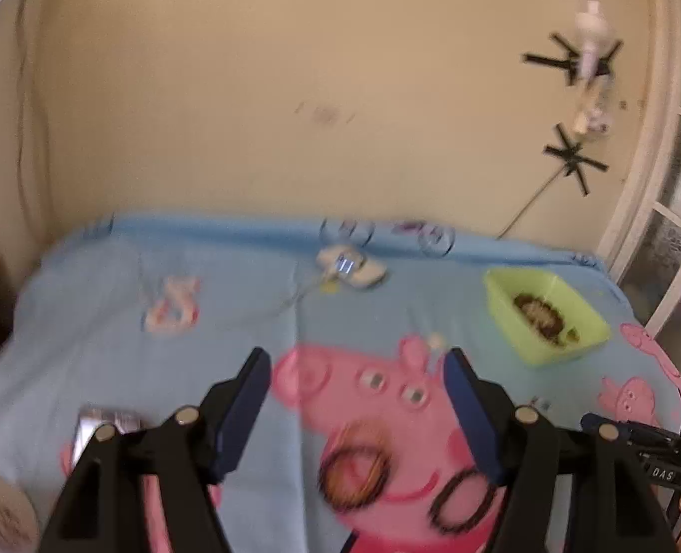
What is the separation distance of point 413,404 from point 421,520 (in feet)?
0.384

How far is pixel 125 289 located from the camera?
13.63 inches

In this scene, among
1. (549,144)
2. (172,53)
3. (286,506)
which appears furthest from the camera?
(549,144)

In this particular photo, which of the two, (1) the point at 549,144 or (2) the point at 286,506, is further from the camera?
(1) the point at 549,144

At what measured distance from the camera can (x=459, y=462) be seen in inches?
8.71

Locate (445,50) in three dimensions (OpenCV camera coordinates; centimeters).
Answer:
(15.3, -34.4, 35.6)

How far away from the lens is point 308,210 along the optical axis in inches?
19.26

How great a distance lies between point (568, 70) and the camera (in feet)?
1.188

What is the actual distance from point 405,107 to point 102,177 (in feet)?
1.676

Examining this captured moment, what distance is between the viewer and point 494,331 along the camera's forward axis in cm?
37.2

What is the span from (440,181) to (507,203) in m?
0.157

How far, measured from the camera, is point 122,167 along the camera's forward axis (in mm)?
392

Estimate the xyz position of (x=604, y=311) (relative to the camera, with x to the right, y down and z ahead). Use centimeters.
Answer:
(52.2, 6.8, 44.3)

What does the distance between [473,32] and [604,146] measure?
0.415 m

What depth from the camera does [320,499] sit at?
0.189 meters

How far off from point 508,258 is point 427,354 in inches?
12.98

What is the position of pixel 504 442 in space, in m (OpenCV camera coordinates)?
(0.043, 0.044, 0.065)

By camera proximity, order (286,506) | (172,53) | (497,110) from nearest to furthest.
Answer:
(286,506)
(172,53)
(497,110)

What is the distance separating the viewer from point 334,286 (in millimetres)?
417

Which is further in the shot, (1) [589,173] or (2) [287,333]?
(1) [589,173]

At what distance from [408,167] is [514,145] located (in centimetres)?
21.1

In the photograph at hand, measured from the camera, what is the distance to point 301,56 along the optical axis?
350mm

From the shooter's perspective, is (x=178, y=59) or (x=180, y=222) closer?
(x=178, y=59)
